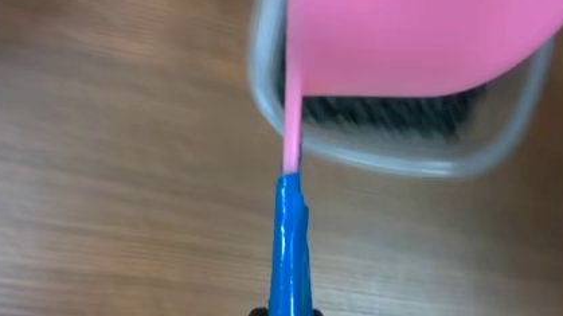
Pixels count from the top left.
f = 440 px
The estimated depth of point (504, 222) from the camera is 35.8 centimetres.
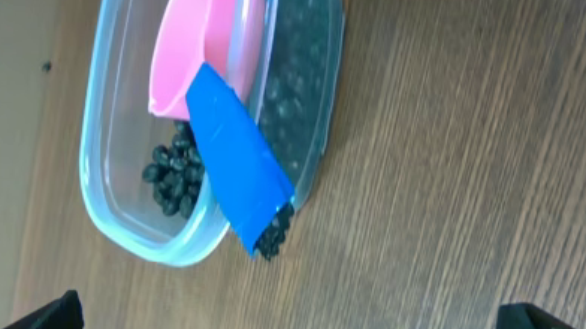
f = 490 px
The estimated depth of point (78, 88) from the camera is 44.2 centimetres.
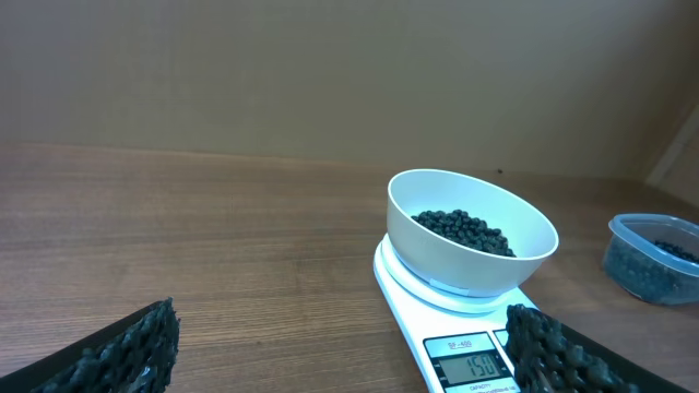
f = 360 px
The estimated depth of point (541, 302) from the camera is 40.1 centimetres.
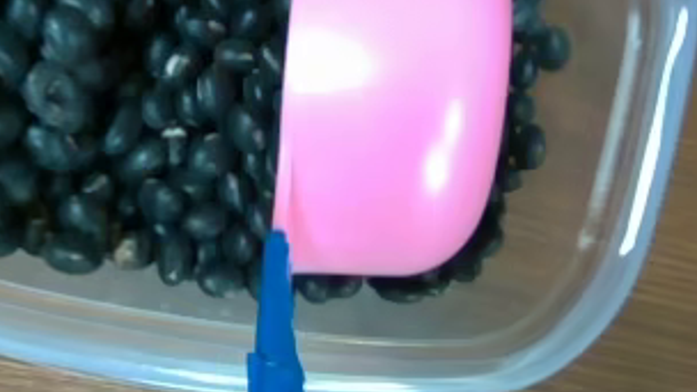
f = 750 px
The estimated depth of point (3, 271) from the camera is 11.5 centimetres.
